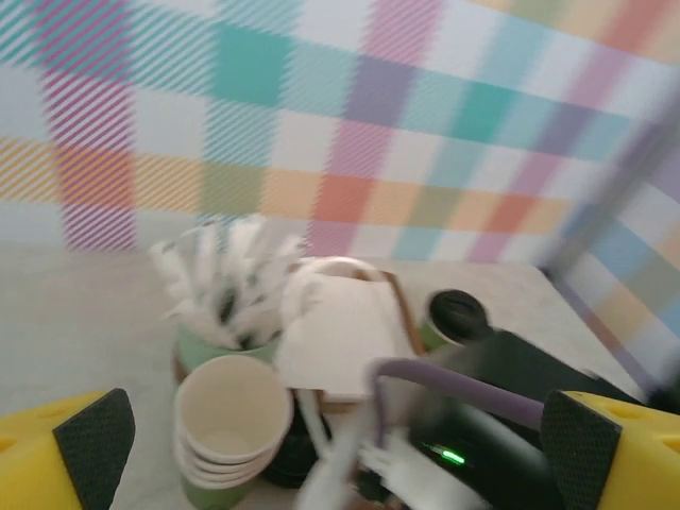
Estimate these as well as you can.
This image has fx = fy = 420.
Input: Quick sanity check: the spot at (163,29) more than 20 centimeters out from the camera? (yes/no)
Output: yes
Input: What's the distance to the spot at (198,203) from the camera position?
Output: 60.6 centimeters
Input: Determine whether the spot at (69,40) is positioned at a distance of less than 20 centimeters from the camera. (yes/no)
Output: no
Input: does the spot at (662,384) sit further than 50 centimeters away from the lens
(yes/no)
Output: yes
Input: What's the camera's distance to the spot at (270,407)?
Output: 36.4 centimeters
Input: Tell me the distance between the camera and the spot at (187,321).
Output: 31.3 centimeters
